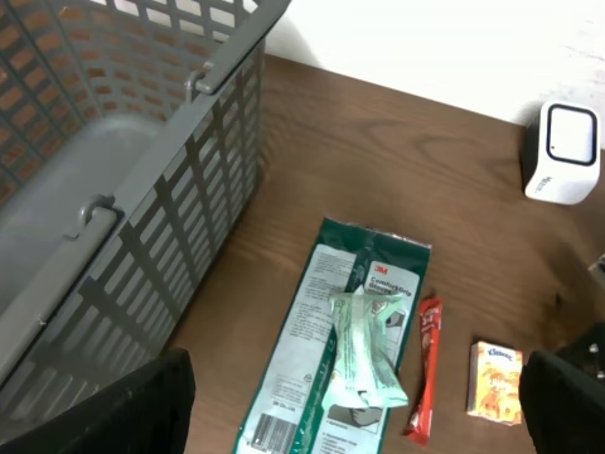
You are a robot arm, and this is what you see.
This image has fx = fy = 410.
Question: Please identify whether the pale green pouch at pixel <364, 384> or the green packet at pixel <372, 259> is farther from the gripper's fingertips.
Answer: The green packet.

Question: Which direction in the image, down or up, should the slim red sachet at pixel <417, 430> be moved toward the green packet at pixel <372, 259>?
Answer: Up.

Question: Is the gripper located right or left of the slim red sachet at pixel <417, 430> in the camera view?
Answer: Left.

